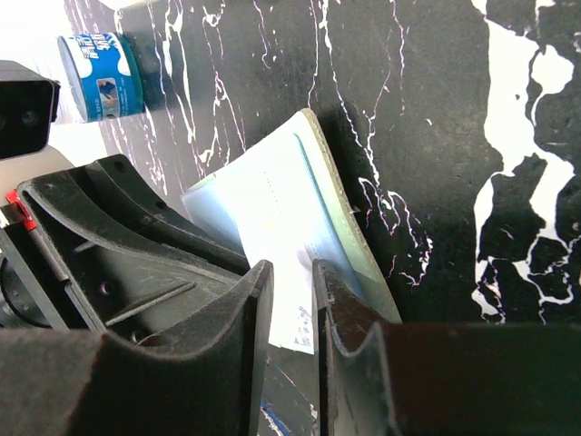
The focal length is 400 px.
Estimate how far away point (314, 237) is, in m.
0.148
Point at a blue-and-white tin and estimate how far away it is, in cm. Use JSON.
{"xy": [97, 58], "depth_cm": 28.5}
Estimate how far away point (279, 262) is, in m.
0.175
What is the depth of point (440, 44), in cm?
9.3
